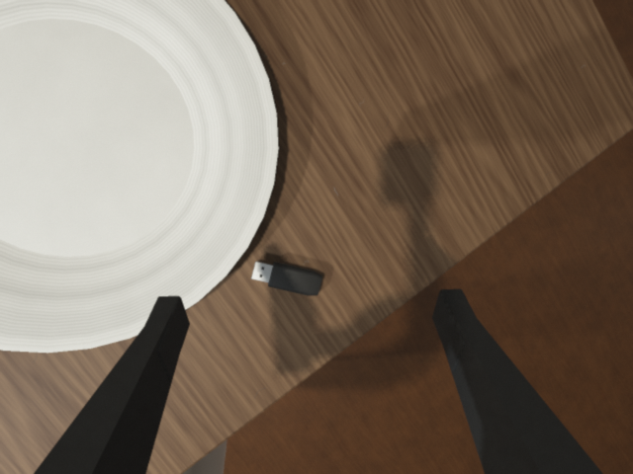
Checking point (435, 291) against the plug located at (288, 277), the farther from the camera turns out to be point (435, 291).
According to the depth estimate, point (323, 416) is 1176 mm from the camera.
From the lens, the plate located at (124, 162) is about 219 mm away.
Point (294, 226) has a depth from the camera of 243 mm.
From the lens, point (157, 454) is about 229 mm away.
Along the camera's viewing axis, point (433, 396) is 1249 mm out.
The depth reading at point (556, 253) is 1332 mm.
